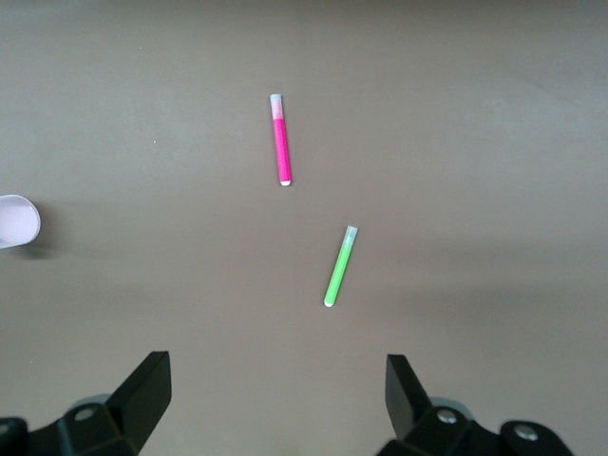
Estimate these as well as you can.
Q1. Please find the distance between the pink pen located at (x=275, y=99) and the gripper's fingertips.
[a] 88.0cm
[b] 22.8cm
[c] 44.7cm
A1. c

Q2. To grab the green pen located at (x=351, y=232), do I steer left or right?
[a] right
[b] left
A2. a

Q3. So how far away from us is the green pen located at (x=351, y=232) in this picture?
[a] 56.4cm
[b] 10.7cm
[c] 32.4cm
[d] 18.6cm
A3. a

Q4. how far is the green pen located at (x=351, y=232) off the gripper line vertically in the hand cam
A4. Up: 0.9cm

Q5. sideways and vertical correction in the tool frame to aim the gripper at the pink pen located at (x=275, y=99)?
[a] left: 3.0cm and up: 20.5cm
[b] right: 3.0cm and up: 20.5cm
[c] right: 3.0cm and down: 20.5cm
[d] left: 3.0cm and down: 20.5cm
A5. a

